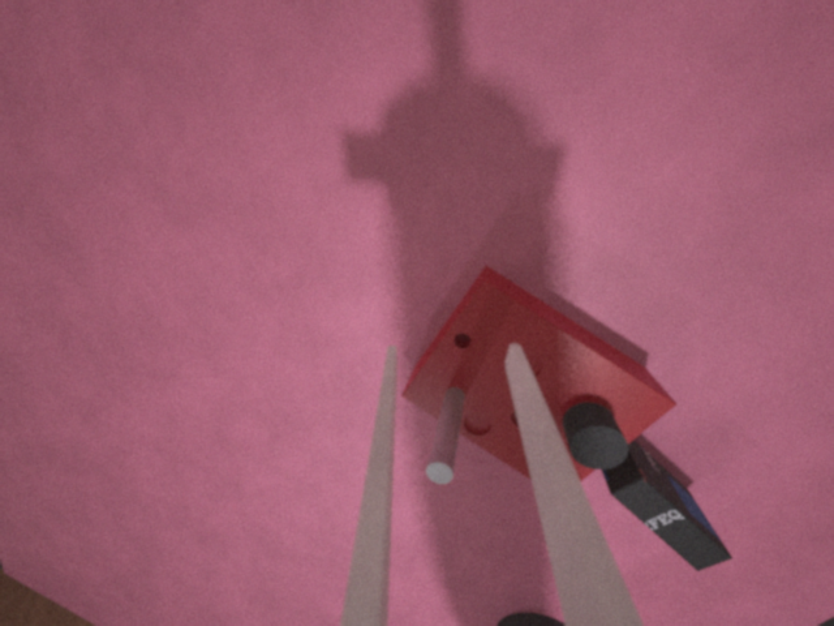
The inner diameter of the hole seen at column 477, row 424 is 19 mm.
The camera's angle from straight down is 24°.
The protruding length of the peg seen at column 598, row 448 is 23 mm.
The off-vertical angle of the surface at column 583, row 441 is 90°.
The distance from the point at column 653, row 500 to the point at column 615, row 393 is 75 mm.
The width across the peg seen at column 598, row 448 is 31 mm.
